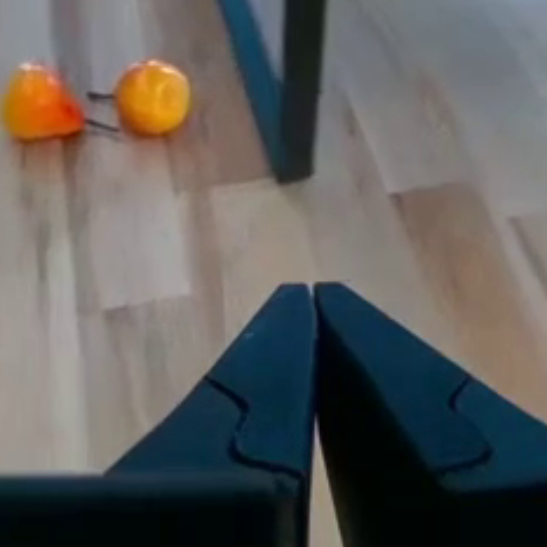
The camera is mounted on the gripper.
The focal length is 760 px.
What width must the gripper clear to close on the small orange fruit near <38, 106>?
30 mm
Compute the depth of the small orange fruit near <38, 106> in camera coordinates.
320 mm
